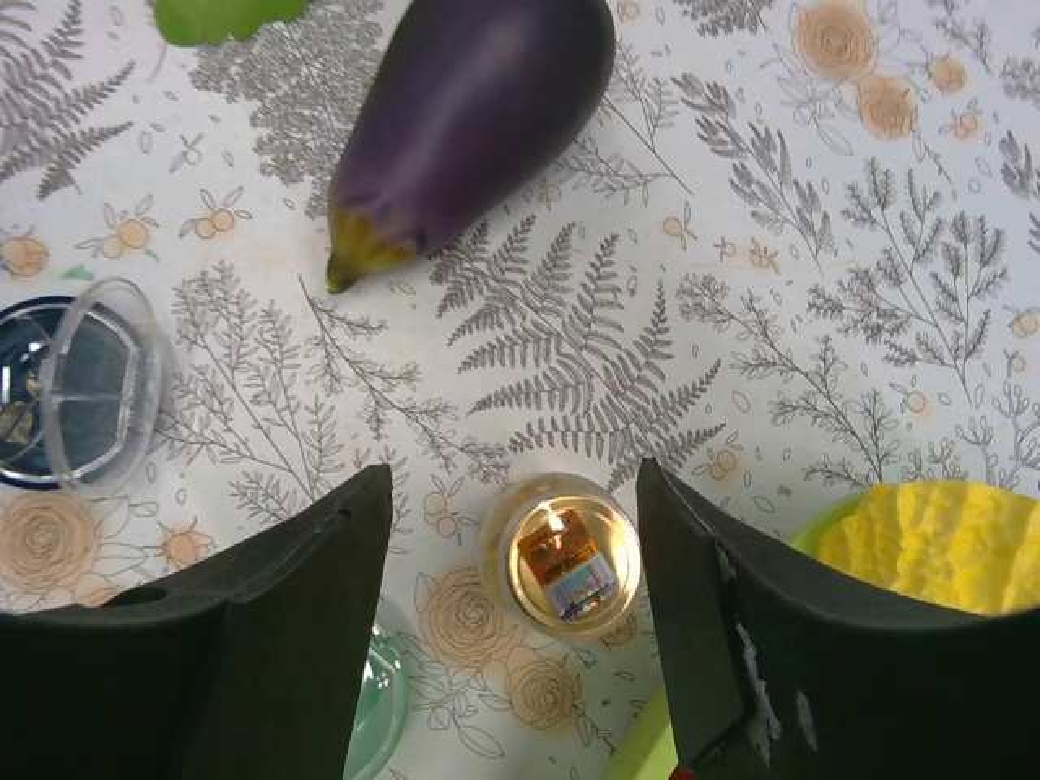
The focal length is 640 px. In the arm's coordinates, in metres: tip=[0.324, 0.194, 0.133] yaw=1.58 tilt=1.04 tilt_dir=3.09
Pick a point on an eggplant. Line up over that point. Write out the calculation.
Eggplant: at (485, 88)
Where the gripper would land: (492, 489)
Gap right in the picture ≈ -0.007 m
Gap up in the picture ≈ 0.135 m
Picture right, in the arm's axes = (cos(yaw), sin(yaw)) = (cos(1.58), sin(1.58)) = (-0.009, 1.000)
Picture up, in the arm's axes = (-sin(yaw), cos(yaw)) = (-1.000, -0.009)
Move = gap right × picture right + gap up × picture up = -0.007 × (-0.009, 1.000) + 0.135 × (-1.000, -0.009) = (-0.135, -0.008) m
Target = tip + move = (0.324, 0.194) + (-0.135, -0.008) = (0.189, 0.186) m
Distance to move = √((-0.135)² + (-0.008)²) = 0.135 m
Lined up before moving (within 0.02 m)? 0.135 ≥ 0.02, so no
